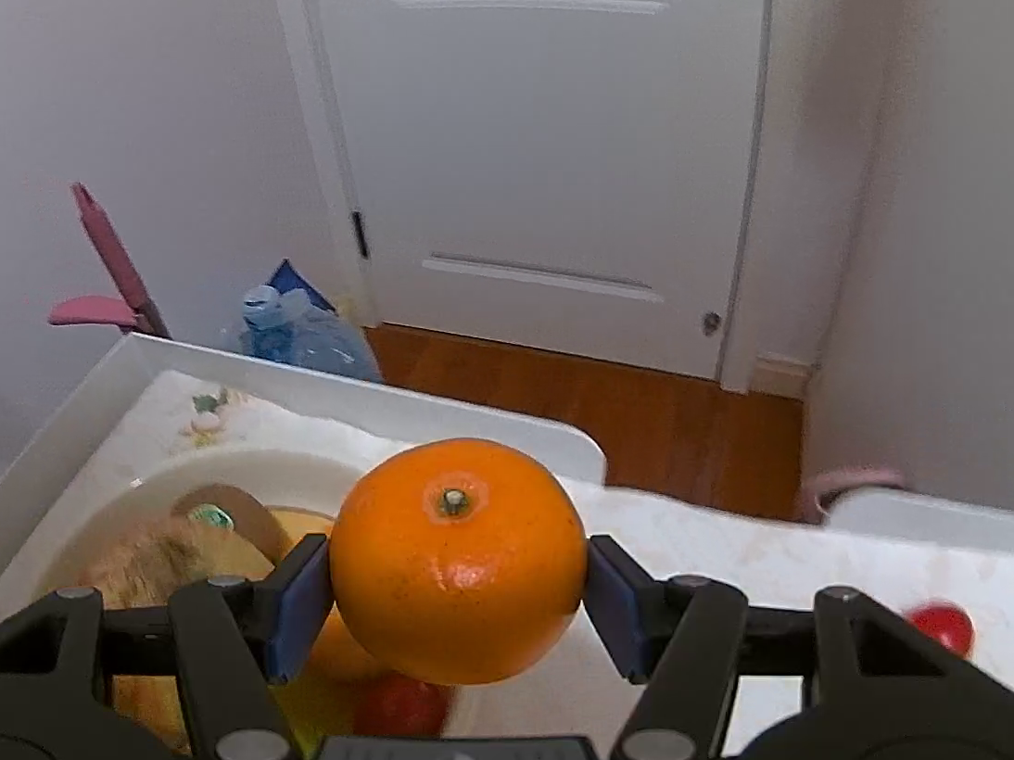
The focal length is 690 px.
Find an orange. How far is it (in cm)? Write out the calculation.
Location: (456, 544)
Edge pixels: (330, 562), (585, 562)
Size in the image = 585 - 330 = 255 px
Real size ≈ 4.8 cm
Distance from the camera = focal length · real size / size in the image = 690 · 4.8 / 255 = 13.0 cm
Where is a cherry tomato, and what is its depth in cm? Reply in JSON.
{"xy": [395, 707], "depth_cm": 21.1}
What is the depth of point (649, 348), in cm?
136.1
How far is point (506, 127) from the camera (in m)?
1.129
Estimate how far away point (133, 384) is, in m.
0.366
